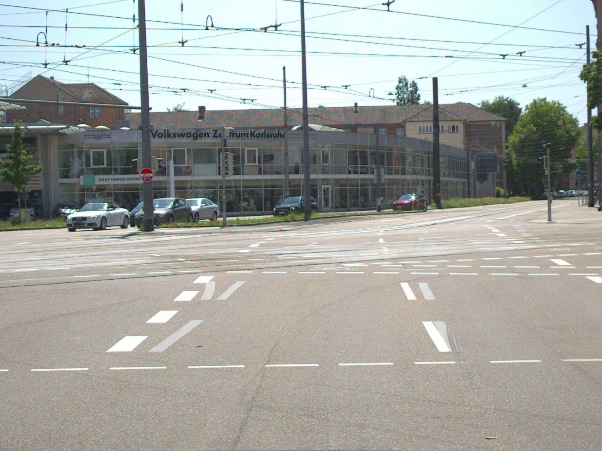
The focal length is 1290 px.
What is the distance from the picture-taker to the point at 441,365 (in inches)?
474

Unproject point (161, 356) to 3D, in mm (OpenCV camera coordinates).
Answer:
(-1373, 1280, 12667)

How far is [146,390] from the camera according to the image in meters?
10.4

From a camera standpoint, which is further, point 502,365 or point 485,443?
point 502,365

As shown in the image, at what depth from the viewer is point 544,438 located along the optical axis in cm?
828

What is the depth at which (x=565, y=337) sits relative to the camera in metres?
14.4

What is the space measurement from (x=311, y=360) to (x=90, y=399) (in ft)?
9.41

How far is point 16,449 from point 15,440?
270mm

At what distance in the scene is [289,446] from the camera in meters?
8.01

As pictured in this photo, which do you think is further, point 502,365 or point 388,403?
point 502,365

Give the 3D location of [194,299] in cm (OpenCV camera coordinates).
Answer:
(-156, 108, 1900)

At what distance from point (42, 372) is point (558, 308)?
8.40 meters

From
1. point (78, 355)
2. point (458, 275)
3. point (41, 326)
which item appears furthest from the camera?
point (458, 275)

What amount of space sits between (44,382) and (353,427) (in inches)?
138

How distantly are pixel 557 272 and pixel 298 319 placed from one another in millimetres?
9120

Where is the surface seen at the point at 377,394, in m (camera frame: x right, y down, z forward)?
(0.61, 1.34, 10.28)

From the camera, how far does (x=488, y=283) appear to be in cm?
2161

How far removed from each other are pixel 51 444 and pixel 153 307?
32.5ft

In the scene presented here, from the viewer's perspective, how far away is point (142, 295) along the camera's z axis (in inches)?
769

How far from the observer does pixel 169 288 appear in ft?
68.3

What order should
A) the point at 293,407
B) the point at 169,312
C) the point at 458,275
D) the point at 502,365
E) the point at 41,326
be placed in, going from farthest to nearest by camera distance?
the point at 458,275 > the point at 169,312 > the point at 41,326 > the point at 502,365 > the point at 293,407

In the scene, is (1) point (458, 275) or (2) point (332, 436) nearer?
(2) point (332, 436)

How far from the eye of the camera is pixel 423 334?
1456 centimetres
